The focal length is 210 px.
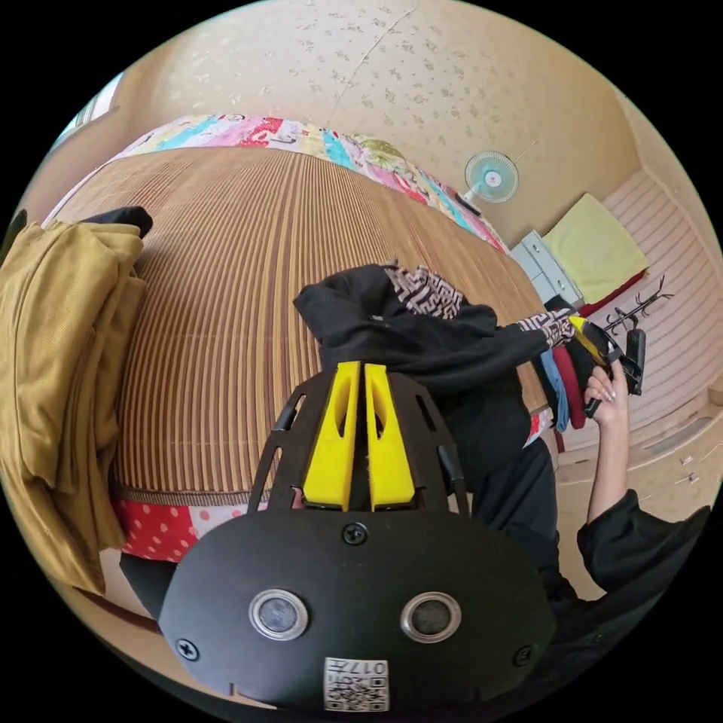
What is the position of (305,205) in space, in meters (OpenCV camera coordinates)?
(-0.148, -0.412, 0.432)

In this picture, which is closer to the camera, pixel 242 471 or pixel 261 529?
pixel 261 529

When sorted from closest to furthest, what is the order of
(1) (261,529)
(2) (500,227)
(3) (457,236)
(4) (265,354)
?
1. (1) (261,529)
2. (4) (265,354)
3. (3) (457,236)
4. (2) (500,227)

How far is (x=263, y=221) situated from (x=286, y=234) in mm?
65

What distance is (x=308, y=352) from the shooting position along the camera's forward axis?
0.287m

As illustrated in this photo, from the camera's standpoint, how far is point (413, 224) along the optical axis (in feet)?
2.243

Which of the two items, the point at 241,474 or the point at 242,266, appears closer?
the point at 241,474

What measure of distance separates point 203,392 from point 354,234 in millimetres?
470

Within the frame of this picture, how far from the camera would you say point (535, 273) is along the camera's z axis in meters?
2.015

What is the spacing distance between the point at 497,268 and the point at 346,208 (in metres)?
0.927

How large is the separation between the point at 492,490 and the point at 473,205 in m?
2.121

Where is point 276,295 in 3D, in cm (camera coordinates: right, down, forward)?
(-13.3, -11.2, 29.9)

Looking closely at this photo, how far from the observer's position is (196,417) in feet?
0.621

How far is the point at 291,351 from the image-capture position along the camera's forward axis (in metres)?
0.275

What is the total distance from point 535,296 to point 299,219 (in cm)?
156.1

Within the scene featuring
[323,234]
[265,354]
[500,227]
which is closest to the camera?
[265,354]

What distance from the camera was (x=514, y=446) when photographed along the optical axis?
443 millimetres

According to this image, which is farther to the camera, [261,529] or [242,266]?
[242,266]

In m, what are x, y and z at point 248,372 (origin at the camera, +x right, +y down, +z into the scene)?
(-0.141, 0.004, 0.237)

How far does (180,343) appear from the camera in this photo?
20.7 cm

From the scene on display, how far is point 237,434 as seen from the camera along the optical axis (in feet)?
0.675

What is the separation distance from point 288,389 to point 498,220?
9.496 ft

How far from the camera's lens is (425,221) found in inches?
30.26
